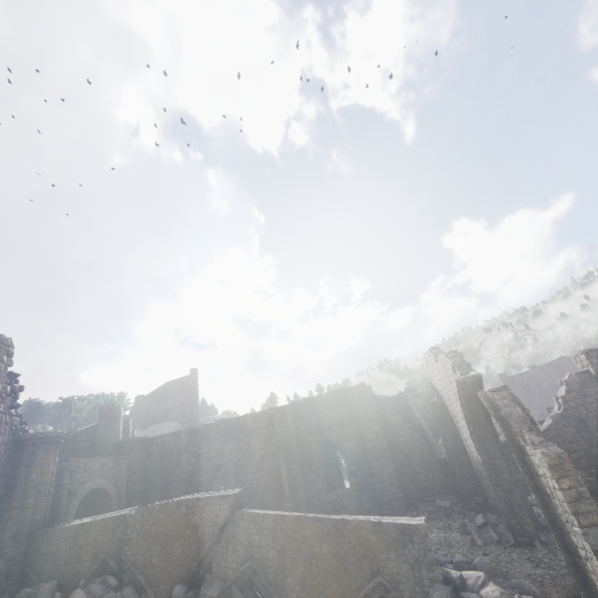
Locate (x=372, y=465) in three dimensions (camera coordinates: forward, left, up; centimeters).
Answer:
(1794, -440, -1001)

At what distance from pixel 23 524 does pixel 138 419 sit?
133 feet

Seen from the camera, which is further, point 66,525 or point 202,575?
point 66,525

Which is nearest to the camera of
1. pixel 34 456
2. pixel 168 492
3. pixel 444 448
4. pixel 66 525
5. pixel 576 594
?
pixel 576 594

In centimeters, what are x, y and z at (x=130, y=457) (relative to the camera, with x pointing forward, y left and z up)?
(2012, 1135, -1066)

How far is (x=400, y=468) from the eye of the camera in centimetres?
1786

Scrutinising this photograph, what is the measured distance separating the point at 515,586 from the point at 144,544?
1196cm

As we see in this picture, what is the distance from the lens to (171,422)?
4706cm

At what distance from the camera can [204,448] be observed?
20719 millimetres

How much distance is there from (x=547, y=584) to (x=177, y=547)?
1143 centimetres

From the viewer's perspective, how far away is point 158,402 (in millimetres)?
52125

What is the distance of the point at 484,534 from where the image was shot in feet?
36.9

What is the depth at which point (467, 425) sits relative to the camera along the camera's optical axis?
12398 millimetres

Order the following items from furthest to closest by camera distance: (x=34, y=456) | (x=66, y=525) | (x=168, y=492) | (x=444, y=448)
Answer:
(x=168, y=492) > (x=444, y=448) > (x=34, y=456) > (x=66, y=525)

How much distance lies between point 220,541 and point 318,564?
336 cm

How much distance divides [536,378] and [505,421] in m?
57.2

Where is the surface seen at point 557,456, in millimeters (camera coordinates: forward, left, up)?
(7801, -6740, -4108)

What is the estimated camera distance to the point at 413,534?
869 centimetres

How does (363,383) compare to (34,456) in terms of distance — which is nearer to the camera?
(34,456)

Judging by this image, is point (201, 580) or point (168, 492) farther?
point (168, 492)

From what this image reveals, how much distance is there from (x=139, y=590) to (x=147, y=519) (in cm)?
206

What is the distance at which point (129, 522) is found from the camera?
37.1ft

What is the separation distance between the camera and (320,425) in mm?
19797
